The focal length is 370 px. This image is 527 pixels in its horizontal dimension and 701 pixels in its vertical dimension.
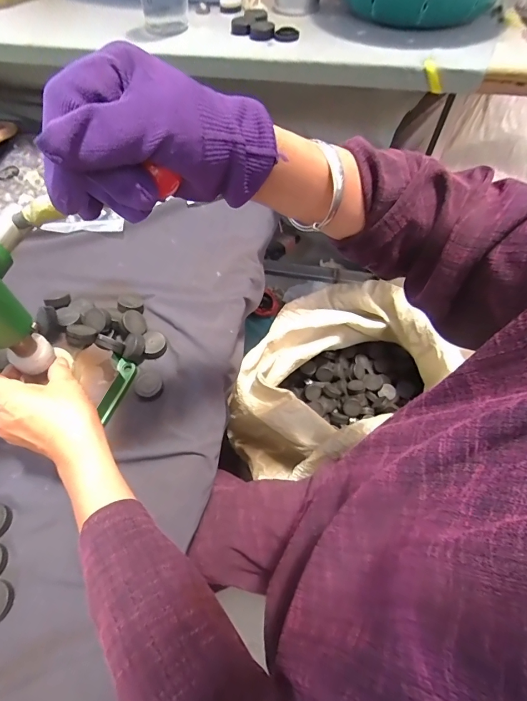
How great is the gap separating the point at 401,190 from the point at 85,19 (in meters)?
0.625

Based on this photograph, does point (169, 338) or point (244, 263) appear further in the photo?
point (244, 263)

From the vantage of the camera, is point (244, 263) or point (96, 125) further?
point (244, 263)

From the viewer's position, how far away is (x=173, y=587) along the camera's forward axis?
257 millimetres

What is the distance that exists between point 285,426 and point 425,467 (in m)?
0.332

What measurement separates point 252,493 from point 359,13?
66.8cm

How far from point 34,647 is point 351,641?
10.38 inches

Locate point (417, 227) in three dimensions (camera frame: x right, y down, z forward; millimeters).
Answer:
(114, -94, 302)

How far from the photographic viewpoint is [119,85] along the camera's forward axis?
17.9cm

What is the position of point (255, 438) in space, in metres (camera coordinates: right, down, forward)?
(-0.022, 0.153, 0.643)

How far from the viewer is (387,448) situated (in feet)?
0.973

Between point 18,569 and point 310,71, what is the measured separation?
0.644 metres

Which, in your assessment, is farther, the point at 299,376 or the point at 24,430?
the point at 299,376

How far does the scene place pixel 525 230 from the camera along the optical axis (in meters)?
0.271

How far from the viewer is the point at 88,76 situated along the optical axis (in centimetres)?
17.1

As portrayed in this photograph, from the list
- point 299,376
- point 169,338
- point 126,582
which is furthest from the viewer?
point 299,376

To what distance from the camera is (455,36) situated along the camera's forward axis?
524 millimetres

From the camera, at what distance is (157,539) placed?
10.90 inches

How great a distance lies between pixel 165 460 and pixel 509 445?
28.9 centimetres

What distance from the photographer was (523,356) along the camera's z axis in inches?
10.17

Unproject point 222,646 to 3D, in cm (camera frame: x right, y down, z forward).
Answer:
(-3.0, 19.9, 24.6)

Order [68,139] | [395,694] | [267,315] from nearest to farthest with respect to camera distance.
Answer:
[68,139] < [395,694] < [267,315]

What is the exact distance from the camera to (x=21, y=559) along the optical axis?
1.055 ft
